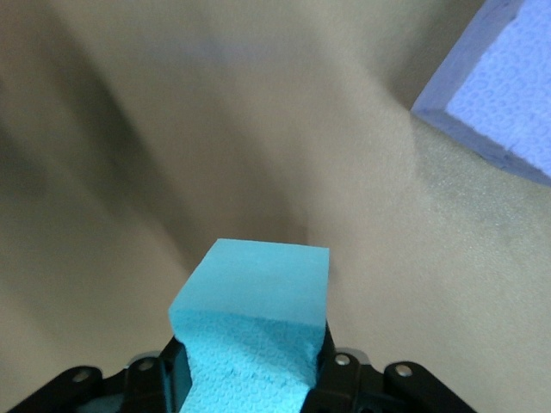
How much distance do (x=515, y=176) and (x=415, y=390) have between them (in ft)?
0.416

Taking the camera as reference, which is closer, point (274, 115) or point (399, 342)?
point (274, 115)

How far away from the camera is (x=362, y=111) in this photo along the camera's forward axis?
0.559 feet

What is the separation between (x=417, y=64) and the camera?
0.525 ft

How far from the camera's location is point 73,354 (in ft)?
0.830

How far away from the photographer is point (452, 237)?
181 millimetres

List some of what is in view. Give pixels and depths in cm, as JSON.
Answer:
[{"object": "light blue block", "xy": [254, 297], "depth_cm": 12.7}, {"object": "purple block", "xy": [499, 95], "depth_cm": 10.7}]

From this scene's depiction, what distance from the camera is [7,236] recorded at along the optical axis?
23.3 centimetres

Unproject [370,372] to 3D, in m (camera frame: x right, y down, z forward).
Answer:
(0.033, 0.058, 0.116)

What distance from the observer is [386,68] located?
0.534ft

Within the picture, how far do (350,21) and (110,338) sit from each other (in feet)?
0.844

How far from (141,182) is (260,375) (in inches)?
5.32

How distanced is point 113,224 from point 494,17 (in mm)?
222

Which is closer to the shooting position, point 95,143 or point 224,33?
point 224,33

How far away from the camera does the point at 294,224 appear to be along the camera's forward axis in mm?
194

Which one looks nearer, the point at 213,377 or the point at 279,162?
the point at 213,377

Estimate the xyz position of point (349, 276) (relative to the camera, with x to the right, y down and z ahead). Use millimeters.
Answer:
(43, 41, 197)

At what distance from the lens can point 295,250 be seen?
0.535ft
